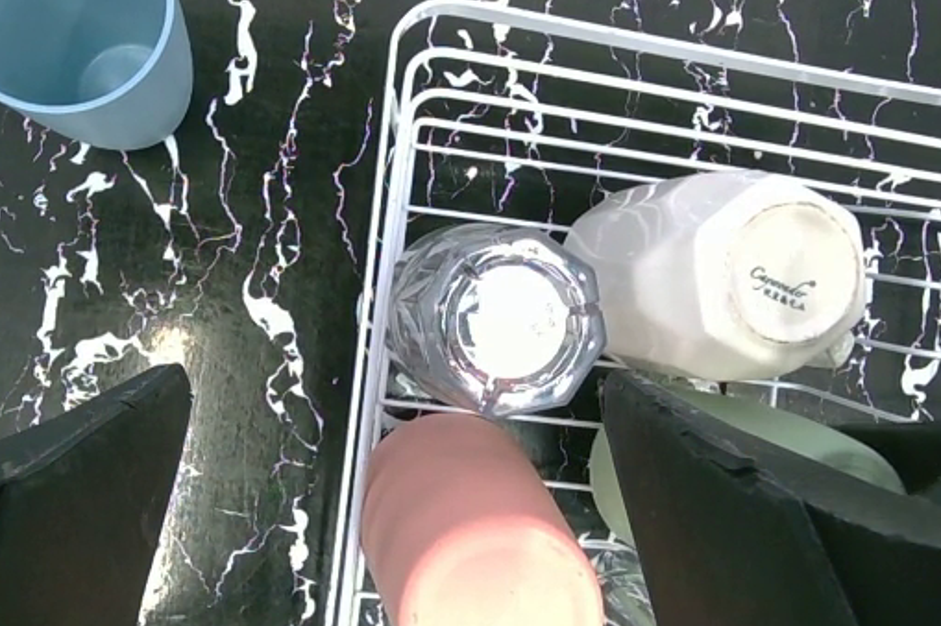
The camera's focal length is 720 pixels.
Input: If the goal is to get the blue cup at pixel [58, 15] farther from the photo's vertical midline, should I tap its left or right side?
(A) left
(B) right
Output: B
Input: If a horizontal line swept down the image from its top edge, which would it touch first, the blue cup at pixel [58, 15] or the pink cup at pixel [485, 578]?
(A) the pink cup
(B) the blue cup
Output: B
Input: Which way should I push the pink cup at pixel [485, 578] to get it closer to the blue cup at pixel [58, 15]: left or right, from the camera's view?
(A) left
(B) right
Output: A
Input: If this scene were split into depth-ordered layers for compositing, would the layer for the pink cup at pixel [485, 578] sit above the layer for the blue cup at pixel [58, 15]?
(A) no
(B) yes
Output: B
